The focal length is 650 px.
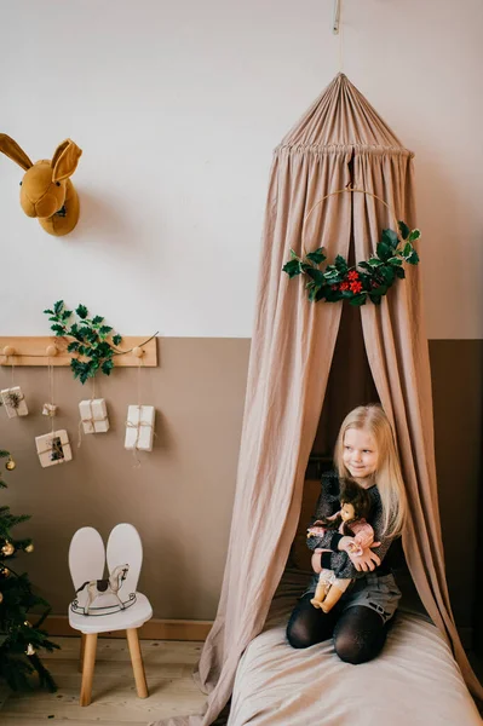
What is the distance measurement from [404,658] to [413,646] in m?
0.09

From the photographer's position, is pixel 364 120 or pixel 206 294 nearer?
pixel 364 120

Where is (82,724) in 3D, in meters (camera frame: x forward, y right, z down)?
(2.36, -0.58, 1.32)

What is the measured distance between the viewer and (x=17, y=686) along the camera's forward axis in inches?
96.3

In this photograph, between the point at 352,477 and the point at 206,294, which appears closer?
the point at 352,477

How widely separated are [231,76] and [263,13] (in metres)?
0.29

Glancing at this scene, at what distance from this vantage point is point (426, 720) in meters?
1.71

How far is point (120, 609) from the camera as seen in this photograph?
253 centimetres

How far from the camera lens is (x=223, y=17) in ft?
8.95

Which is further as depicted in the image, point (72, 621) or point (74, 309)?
point (74, 309)

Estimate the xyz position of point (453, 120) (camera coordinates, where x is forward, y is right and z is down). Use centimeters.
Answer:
(271, 89, -102)

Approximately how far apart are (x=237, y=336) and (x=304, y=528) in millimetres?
865

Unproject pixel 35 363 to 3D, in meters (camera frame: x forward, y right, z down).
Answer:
(2.90, -0.92, 0.00)

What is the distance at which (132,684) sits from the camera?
2592 millimetres

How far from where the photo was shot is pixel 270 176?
2.40 metres

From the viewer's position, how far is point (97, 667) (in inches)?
107

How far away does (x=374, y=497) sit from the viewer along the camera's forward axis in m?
2.27

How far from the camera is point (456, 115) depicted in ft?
8.89

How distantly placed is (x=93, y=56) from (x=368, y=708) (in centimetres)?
267

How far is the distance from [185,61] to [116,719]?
264 cm

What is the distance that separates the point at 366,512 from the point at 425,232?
1.24m
